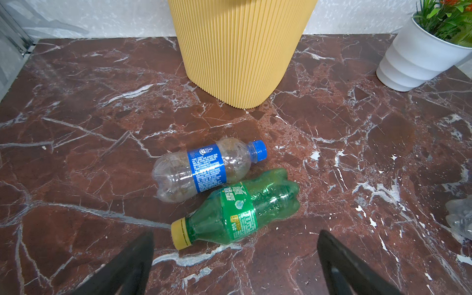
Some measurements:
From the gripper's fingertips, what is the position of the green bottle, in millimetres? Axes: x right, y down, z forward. (6, 13, 91)
